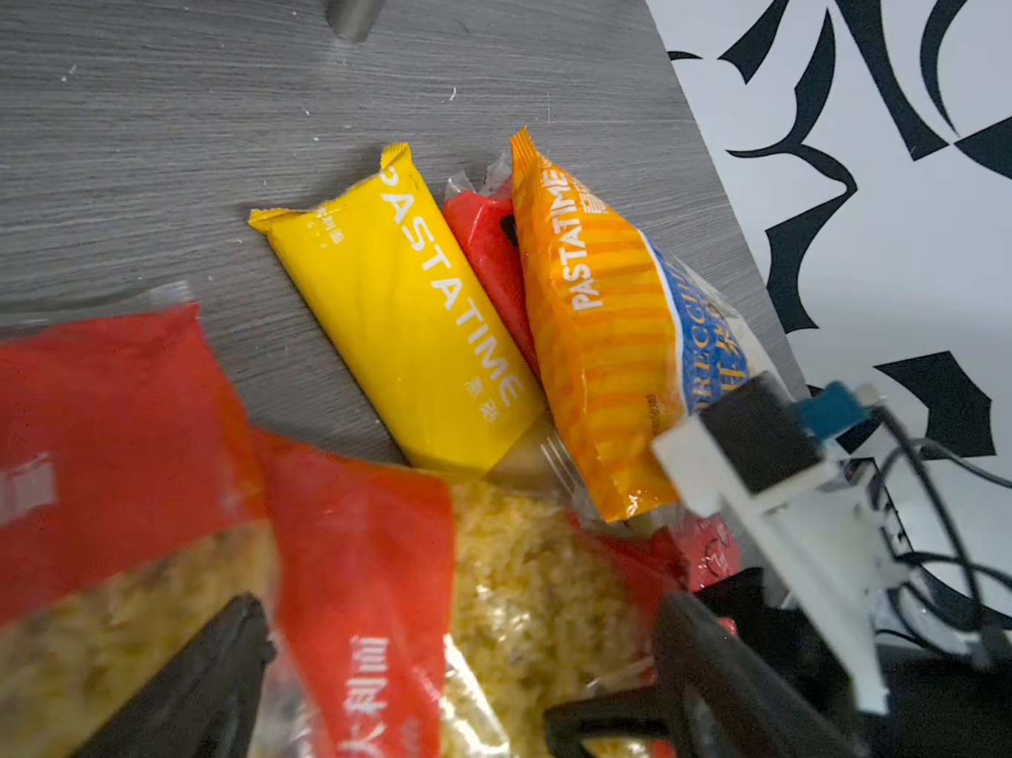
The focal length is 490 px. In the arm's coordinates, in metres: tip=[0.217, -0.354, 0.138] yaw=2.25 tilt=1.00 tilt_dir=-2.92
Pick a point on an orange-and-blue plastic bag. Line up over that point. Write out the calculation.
Orange-and-blue plastic bag: pixel (596, 318)
Spot straight below the gripper: (316, 601)
Offset right in the picture ≈ 0.108 m
Offset up in the picture ≈ 0.105 m
Picture right, in the arm's axes = (cos(yaw), sin(yaw)) = (cos(2.25), sin(2.25)) = (-0.628, 0.778)
Picture up, in the arm's axes = (-sin(yaw), cos(yaw)) = (-0.778, -0.628)
Move = offset right · picture right + offset up · picture up = 0.108 · (-0.628, 0.778) + 0.105 · (-0.778, -0.628) = (-0.150, 0.018) m
Target = tip + move = (0.217, -0.354) + (-0.150, 0.018) = (0.067, -0.336) m
Distance to move = √((-0.150)² + 0.018²) = 0.151 m
Lined up before the move (within 0.02 m)? 0.151 ≥ 0.02, so no
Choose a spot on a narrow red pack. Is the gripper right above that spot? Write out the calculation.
Narrow red pack: pixel (485, 248)
Spot straight below the gripper: (316, 601)
Offset right in the picture ≈ 0.080 m
Offset up in the picture ≈ 0.154 m
Picture right, in the arm's axes = (cos(yaw), sin(yaw)) = (cos(2.25), sin(2.25)) = (-0.628, 0.778)
Picture up, in the arm's axes = (-sin(yaw), cos(yaw)) = (-0.778, -0.628)
Move = offset right · picture right + offset up · picture up = 0.080 · (-0.628, 0.778) + 0.154 · (-0.778, -0.628) = (-0.170, -0.034) m
Target = tip + move = (0.217, -0.354) + (-0.170, -0.034) = (0.047, -0.388) m
Distance to move = √((-0.170)² + (-0.034)²) = 0.173 m
Lined up (within 0.02 m)? 0.173 ≥ 0.02, so no
